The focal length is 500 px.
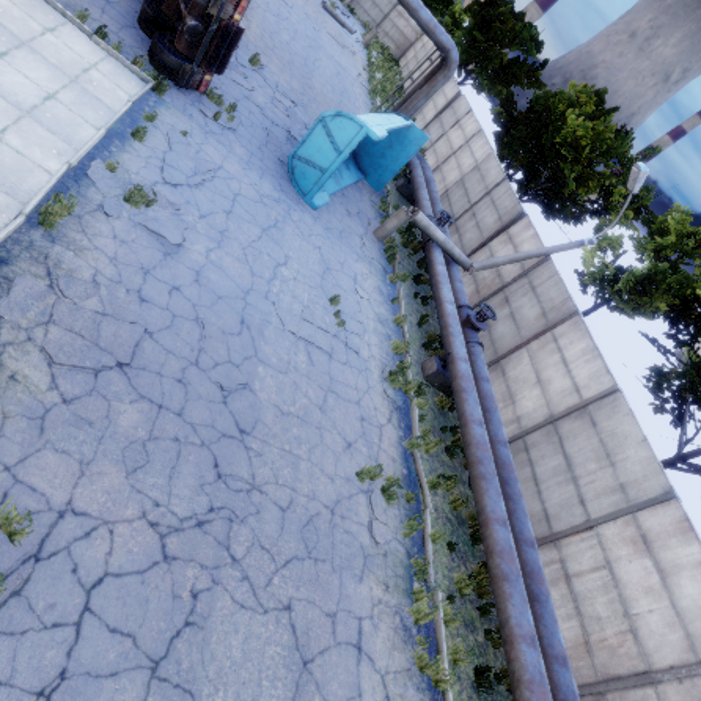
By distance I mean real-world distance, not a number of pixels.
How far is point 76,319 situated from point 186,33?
28.6 feet

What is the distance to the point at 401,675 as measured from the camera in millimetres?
8202

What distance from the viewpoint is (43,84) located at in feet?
29.3

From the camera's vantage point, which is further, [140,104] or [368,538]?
[140,104]

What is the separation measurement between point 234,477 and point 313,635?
2429 millimetres

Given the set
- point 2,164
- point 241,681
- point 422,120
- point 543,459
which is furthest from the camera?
point 422,120

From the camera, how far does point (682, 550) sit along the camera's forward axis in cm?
1052

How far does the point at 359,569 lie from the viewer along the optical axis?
28.4 feet

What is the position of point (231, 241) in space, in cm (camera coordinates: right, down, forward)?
(-262, -243, 1080)

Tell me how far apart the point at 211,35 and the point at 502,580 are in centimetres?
1329

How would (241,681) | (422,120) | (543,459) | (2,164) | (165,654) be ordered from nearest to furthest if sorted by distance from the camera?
1. (165,654)
2. (241,681)
3. (2,164)
4. (543,459)
5. (422,120)

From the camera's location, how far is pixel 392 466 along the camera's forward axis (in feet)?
35.6

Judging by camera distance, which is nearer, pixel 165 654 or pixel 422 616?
pixel 165 654

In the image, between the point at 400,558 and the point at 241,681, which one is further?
the point at 400,558

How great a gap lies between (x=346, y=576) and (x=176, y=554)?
3.03 meters

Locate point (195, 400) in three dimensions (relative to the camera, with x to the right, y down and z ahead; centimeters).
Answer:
(-244, 75, 790)

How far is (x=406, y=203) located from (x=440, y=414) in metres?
11.6

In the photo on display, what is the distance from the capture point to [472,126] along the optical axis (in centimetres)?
2630

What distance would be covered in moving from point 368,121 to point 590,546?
39.8 feet

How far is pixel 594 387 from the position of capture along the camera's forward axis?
534 inches

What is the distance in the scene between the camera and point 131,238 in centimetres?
862

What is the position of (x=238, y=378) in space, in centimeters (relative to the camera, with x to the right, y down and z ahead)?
(-196, 44, 873)

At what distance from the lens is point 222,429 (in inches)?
315
